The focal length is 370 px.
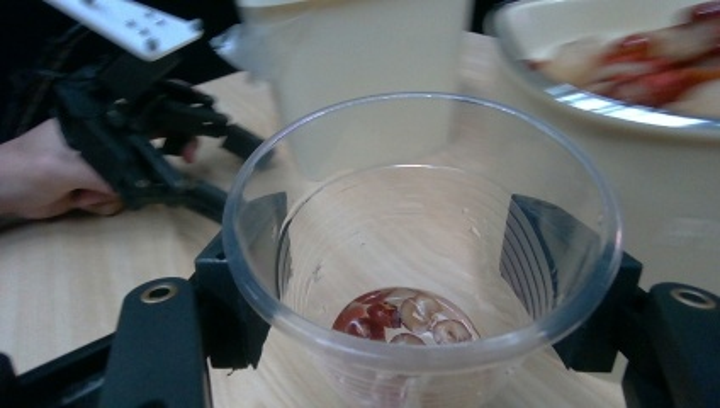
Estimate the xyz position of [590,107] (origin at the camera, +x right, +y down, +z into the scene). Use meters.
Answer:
(0.072, -0.030, 0.113)

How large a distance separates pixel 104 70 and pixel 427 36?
7.67 inches

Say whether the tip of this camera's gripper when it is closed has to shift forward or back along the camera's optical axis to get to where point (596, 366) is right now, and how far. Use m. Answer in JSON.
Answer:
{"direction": "back", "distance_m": 0.040}

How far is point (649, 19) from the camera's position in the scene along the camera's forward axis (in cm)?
17.8

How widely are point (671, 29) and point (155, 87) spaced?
0.936 ft

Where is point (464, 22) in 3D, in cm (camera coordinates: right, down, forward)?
(7.2, -12.3, 24.8)

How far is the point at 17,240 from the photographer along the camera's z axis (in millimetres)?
278

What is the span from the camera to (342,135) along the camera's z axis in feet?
0.330

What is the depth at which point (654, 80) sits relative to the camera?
126mm

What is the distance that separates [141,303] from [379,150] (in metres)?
0.072

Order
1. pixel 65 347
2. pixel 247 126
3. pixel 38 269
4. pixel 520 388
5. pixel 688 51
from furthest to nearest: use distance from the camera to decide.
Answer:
pixel 247 126 → pixel 38 269 → pixel 65 347 → pixel 520 388 → pixel 688 51

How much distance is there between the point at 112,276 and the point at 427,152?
234 mm

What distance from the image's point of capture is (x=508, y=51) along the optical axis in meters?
0.156

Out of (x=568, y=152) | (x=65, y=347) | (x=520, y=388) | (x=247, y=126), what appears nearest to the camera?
(x=568, y=152)

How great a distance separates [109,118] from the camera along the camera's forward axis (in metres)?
0.218

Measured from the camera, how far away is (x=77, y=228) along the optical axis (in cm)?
28.2

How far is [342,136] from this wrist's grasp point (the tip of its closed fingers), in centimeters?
3.2

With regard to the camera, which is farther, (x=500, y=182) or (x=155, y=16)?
(x=155, y=16)

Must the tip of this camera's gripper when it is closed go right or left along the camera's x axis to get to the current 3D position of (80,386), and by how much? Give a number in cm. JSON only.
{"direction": "left", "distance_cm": 5.4}

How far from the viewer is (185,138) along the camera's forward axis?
28.6 centimetres

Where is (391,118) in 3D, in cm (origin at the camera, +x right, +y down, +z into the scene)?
(0.9, -2.4, 10.3)

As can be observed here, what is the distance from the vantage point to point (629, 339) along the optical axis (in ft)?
0.217

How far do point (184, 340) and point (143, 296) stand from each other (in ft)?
0.051

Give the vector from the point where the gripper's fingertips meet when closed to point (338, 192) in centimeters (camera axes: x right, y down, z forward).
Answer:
(-1.5, -1.2, 0.0)

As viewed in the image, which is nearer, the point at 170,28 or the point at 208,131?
the point at 170,28

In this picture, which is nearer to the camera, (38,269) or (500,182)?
(500,182)
